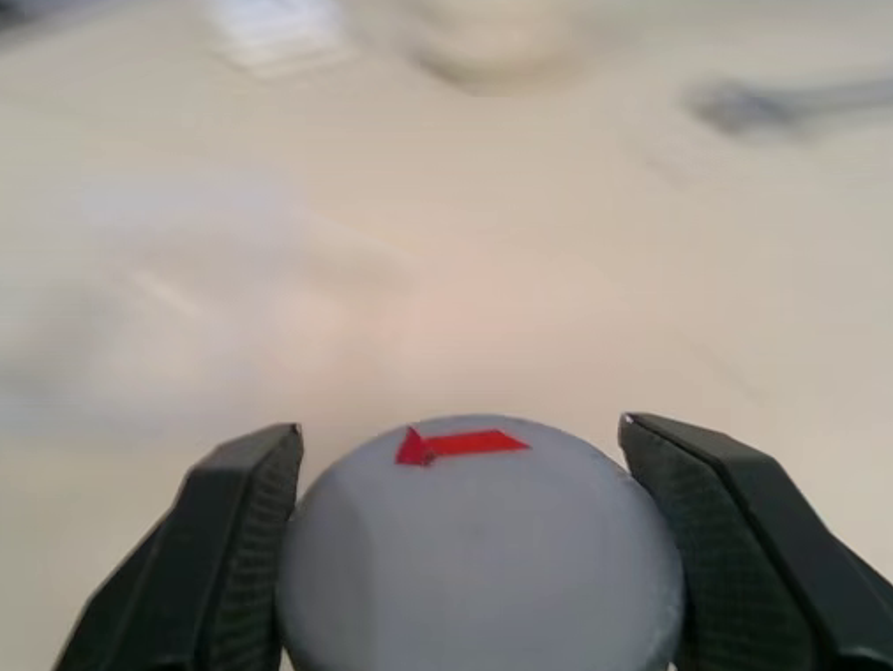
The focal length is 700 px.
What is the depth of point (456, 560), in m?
0.078
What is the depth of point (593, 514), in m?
0.082
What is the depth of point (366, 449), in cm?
9.5
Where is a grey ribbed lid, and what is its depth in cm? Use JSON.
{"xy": [480, 606], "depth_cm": 7.3}
